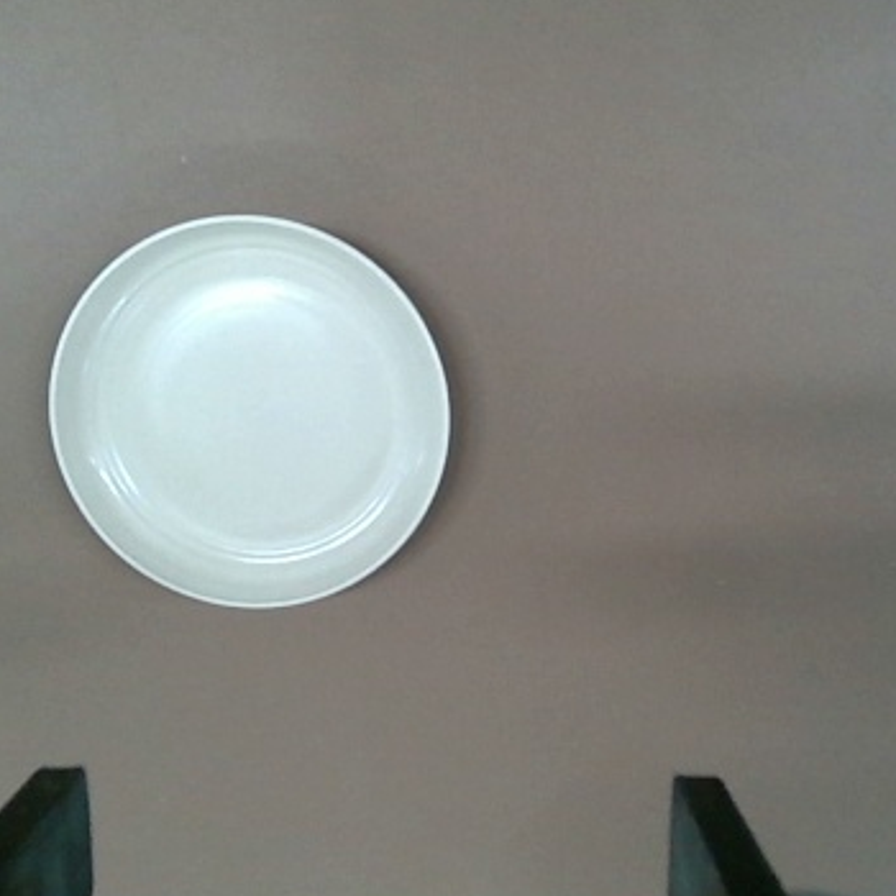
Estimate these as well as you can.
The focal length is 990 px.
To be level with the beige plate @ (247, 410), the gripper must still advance 0.356 m.
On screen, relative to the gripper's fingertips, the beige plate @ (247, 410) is higher.
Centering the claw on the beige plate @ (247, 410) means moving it 0.093 m to the left and 0.032 m up.
